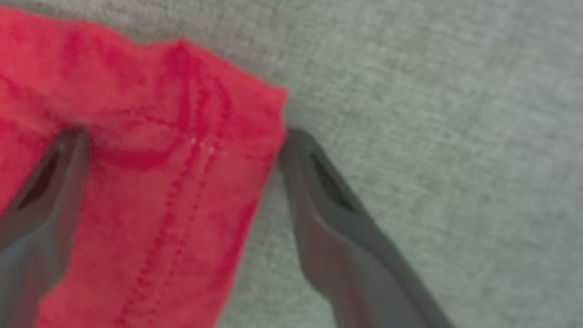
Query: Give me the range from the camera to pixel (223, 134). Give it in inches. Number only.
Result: 3.6
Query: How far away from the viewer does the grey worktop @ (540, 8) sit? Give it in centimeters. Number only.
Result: 10.3
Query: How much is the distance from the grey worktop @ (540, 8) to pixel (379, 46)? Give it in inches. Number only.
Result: 1.3
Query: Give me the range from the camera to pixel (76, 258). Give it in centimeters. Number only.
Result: 9.5
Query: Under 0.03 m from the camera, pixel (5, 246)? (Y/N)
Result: N
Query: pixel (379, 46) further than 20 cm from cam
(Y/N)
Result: N
